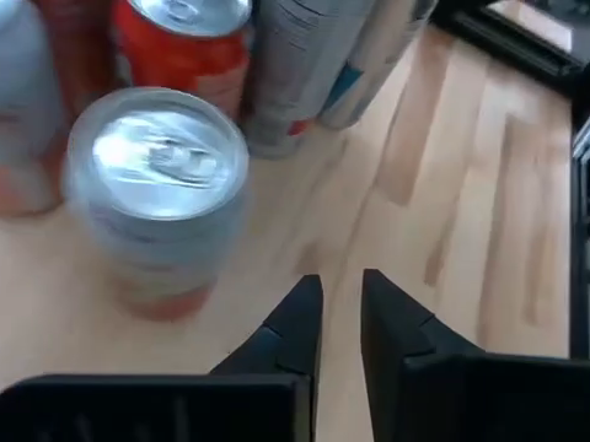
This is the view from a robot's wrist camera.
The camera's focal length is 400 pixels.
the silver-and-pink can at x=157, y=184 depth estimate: 132 mm
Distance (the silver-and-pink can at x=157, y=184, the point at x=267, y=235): 145 mm
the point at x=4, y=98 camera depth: 158 mm
